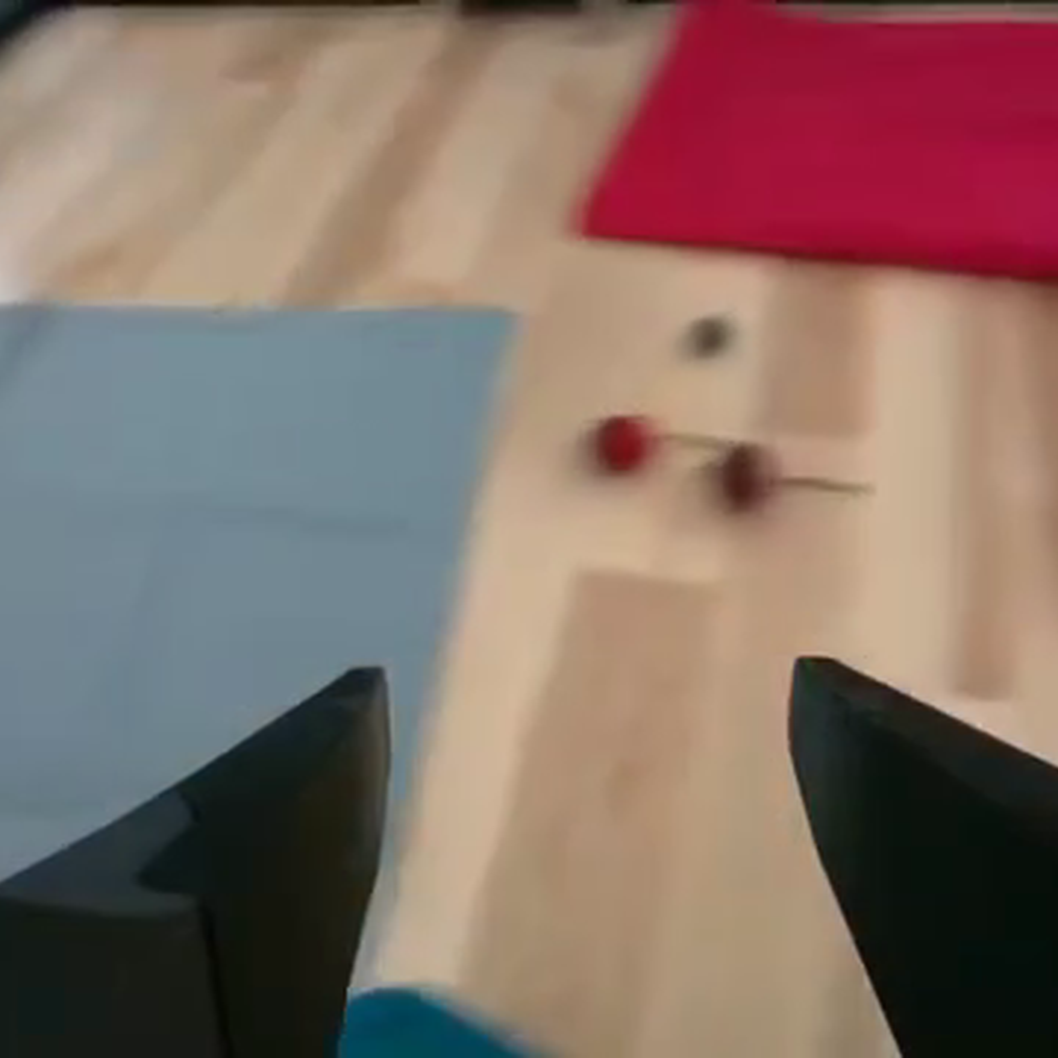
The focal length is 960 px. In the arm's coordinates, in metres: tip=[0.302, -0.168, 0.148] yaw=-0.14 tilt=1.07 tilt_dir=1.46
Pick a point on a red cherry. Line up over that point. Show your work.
Red cherry: at (621, 436)
Spot straight below the gripper: (581, 1051)
Offset right in the image: about 0.025 m
Offset up in the image: about 0.191 m
Image right, in the arm's axes = (cos(yaw), sin(yaw)) = (cos(-0.14), sin(-0.14)) = (0.990, -0.140)
Image up, in the arm's axes = (-sin(yaw), cos(yaw)) = (0.140, 0.990)
Move = offset right * image right + offset up * image up = 0.025 * (0.990, -0.140) + 0.191 * (0.140, 0.990) = (0.051, 0.186) m
Target = tip + move = (0.302, -0.168) + (0.051, 0.186) = (0.353, 0.018) m
Length of the move = sqrt(0.051^2 + 0.186^2) = 0.193 m
Already lined up (within 0.02 m)? 0.193 >= 0.02, so no
